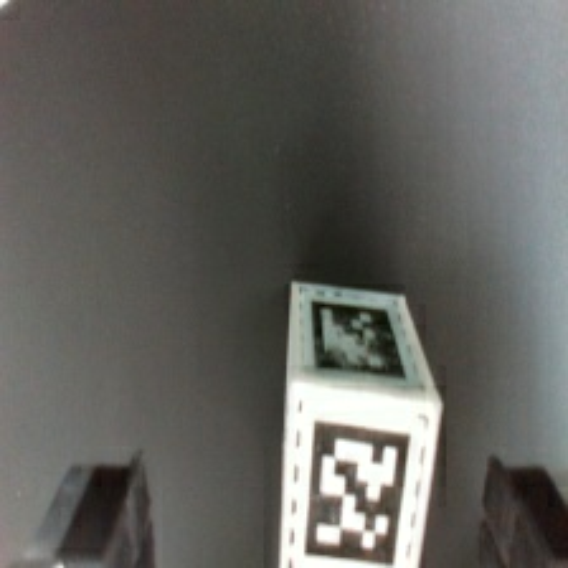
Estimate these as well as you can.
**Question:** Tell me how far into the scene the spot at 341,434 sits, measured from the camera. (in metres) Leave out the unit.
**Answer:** 0.08

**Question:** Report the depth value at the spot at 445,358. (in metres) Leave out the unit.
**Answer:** 0.11

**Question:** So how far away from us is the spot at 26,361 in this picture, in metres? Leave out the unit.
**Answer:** 0.11

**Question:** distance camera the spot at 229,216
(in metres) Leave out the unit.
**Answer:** 0.11

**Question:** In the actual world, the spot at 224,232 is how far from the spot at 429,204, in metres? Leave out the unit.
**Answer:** 0.05

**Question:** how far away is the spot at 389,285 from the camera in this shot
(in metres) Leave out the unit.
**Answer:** 0.11

